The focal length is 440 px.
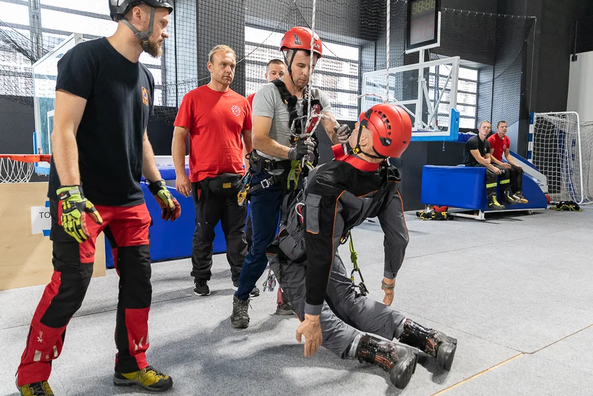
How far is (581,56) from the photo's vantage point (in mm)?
11380

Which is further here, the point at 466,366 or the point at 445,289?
the point at 445,289

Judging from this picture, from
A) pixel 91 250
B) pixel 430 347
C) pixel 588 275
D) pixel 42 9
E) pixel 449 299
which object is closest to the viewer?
pixel 91 250

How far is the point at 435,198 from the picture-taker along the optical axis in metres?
7.62

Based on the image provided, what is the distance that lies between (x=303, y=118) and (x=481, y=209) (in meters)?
5.54

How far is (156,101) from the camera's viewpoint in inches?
246

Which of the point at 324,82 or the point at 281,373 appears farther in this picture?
the point at 324,82

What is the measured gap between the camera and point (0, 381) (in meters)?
1.90

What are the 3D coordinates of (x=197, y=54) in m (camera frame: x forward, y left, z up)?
(6.28, 1.41, 2.04)

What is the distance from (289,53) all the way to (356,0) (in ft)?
22.3

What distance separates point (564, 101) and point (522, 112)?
2.23m

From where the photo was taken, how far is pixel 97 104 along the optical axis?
1625mm

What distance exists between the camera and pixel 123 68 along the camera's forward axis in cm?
167

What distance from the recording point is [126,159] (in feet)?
5.66

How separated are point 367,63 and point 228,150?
20.5 ft

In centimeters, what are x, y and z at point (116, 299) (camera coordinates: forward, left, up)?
(306, 124, -70)

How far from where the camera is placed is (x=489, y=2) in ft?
33.7

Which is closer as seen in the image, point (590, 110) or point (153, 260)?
point (153, 260)

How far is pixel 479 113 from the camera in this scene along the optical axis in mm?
10459

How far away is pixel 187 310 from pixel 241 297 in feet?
1.58

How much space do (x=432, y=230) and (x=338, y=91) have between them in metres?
3.06

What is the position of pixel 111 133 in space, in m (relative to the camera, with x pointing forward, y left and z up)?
(1.68, 0.70, 0.25)

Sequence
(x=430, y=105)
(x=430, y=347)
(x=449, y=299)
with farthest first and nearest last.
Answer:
(x=430, y=105), (x=449, y=299), (x=430, y=347)
